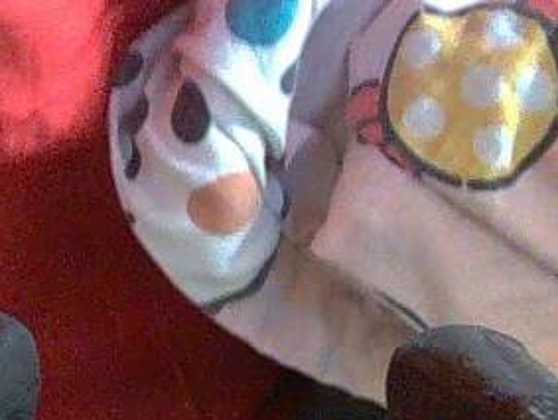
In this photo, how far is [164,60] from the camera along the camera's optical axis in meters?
0.297

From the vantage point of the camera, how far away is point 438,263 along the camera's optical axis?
30.0 centimetres

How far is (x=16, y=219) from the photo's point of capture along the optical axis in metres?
0.297

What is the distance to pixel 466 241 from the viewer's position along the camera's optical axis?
29.6 cm

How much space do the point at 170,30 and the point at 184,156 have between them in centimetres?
5.6

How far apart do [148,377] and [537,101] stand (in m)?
0.282

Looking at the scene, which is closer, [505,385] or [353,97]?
[505,385]

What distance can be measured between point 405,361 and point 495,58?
0.702 ft

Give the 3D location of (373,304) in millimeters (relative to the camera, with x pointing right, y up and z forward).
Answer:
(36, -38, 323)

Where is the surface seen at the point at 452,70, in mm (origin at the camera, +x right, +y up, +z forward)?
(58, 48, 297)

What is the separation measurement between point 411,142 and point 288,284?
0.075 meters

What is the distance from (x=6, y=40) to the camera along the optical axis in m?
0.224

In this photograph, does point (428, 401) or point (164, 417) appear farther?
point (164, 417)

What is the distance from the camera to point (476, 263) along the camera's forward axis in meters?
0.297

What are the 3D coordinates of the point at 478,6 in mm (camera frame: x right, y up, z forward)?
(68, 71, 304)

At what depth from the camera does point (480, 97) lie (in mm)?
293

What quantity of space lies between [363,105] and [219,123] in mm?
56

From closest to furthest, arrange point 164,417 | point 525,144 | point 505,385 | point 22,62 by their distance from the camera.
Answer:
point 505,385, point 22,62, point 525,144, point 164,417

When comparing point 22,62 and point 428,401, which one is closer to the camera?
point 428,401

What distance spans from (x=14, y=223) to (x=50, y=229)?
23 mm

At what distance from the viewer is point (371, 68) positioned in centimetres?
30.6

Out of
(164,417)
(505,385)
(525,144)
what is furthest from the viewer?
(164,417)

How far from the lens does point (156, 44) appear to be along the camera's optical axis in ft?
1.011
